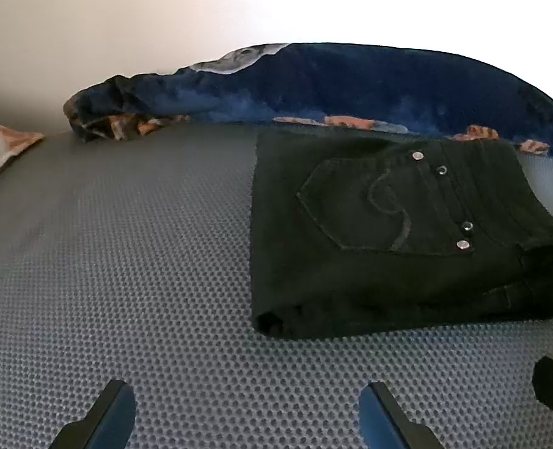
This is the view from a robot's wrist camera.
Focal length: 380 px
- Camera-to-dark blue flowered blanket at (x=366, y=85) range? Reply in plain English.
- In camera coordinates, the dark blue flowered blanket at (x=366, y=85) has a depth of 17.9 inches.
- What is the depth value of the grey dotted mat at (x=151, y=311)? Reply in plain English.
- From the viewpoint of this photo, the grey dotted mat at (x=151, y=311) is 10.4 inches away.
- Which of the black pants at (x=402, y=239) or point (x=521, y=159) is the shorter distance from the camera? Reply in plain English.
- Between the black pants at (x=402, y=239) and point (x=521, y=159), the one more in the foreground is the black pants at (x=402, y=239).
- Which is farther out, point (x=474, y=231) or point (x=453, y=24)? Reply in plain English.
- Out of point (x=474, y=231) and point (x=453, y=24), the one further from the camera is point (x=453, y=24).
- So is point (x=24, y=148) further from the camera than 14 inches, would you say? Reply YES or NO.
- YES
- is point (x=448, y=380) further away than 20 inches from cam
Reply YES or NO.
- NO
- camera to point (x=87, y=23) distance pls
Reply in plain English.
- The depth at point (x=87, y=23) is 20.3 inches.
